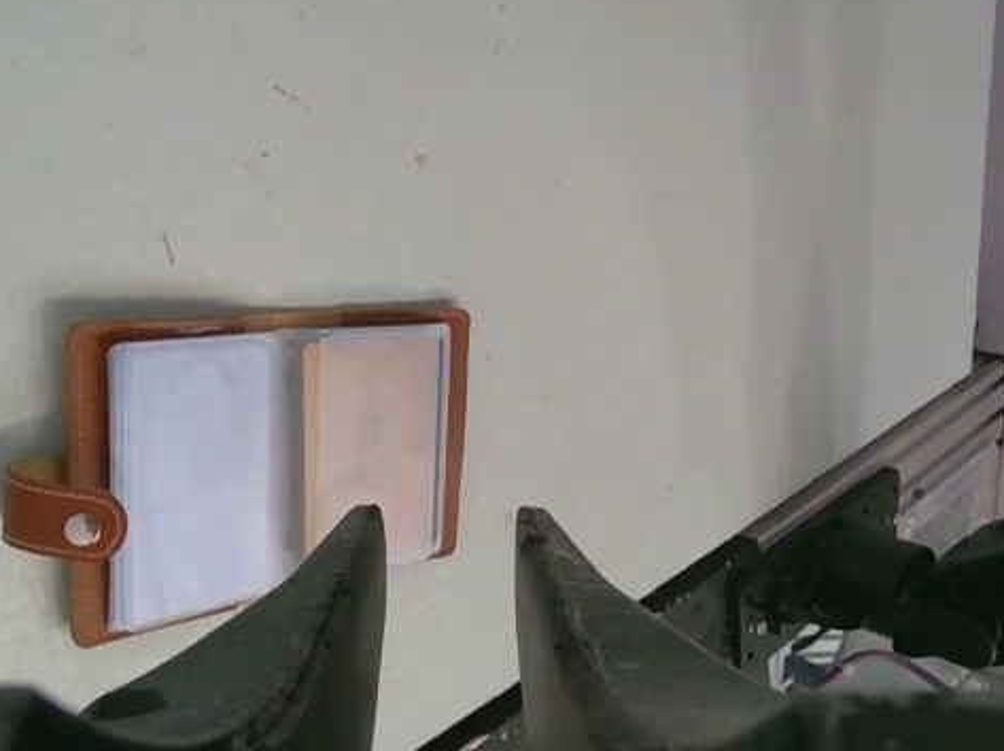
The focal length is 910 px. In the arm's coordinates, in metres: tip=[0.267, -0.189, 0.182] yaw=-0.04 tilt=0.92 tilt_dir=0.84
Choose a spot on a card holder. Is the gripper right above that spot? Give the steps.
Card holder: pixel (66, 522)
Spot straight below the gripper: (96, 382)
Error right in the picture ≈ -0.017 m
Error up in the picture ≈ -0.037 m
Picture right, in the arm's axes = (cos(yaw), sin(yaw)) = (cos(-0.04), sin(-0.04)) = (0.999, -0.040)
Picture up, in the arm's axes = (-sin(yaw), cos(yaw)) = (0.040, 0.999)
Move = error right × picture right + error up × picture up = -0.017 × (0.999, -0.040) + (-0.037) × (0.040, 0.999) = (-0.018, -0.036) m
New position = tip + move = (0.267, -0.189) + (-0.018, -0.036) = (0.249, -0.225) m
Distance to move = √((-0.018)² + (-0.036)²) = 0.040 m
Lined up (within 0.02 m)? 0.040 ≥ 0.02, so no
